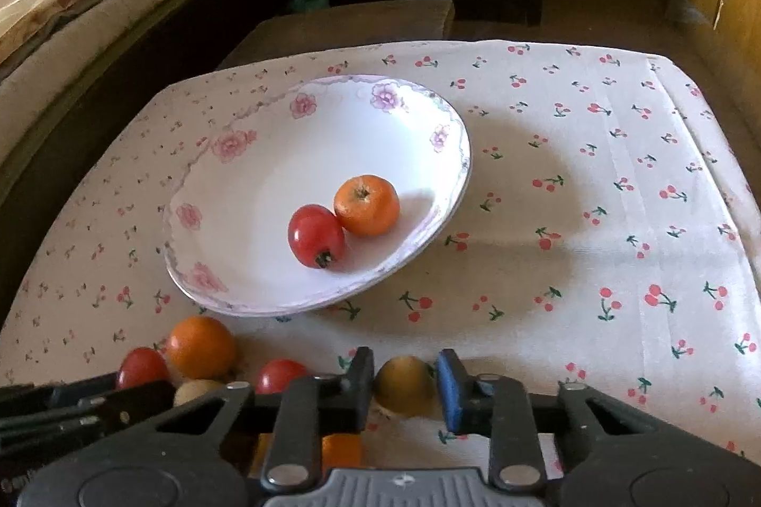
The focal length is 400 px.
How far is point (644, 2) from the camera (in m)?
0.904
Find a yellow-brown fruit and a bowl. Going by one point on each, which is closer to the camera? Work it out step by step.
Yellow-brown fruit: pixel (404, 383), depth: about 13.0 cm
Bowl: pixel (252, 216), depth: about 23.5 cm
Comparison: 13.0 < 23.5
Closer: yellow-brown fruit
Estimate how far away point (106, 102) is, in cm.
35.4
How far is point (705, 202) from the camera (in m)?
0.191
